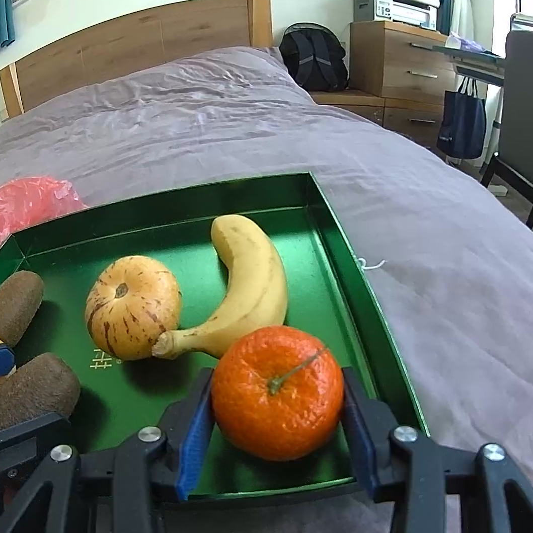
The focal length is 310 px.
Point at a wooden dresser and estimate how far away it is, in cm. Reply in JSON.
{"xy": [401, 80], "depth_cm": 115.3}
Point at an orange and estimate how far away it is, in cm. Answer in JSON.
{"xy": [279, 389], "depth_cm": 9.3}
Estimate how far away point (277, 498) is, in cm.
8.6
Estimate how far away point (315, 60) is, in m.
1.179
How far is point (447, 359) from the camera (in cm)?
13.9
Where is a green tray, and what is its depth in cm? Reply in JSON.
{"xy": [331, 303], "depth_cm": 17.6}
